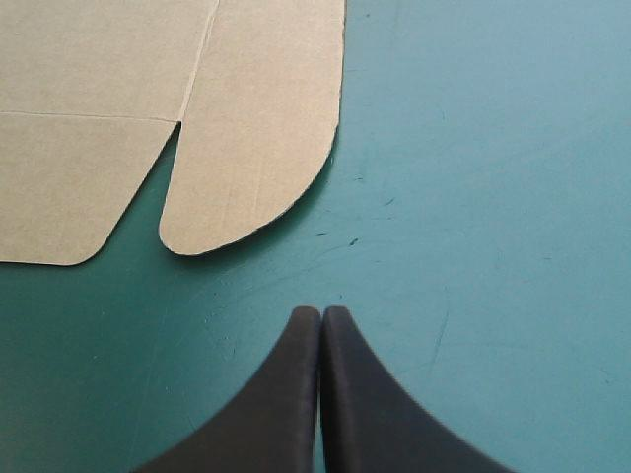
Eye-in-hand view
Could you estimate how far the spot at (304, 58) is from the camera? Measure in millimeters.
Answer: 319 mm
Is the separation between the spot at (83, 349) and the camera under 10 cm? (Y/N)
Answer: N
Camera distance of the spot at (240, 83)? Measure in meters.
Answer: 0.311 m
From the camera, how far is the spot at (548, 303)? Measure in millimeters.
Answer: 232 mm
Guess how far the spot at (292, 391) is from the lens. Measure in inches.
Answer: 3.2 in
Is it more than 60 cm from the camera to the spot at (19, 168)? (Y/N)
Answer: N
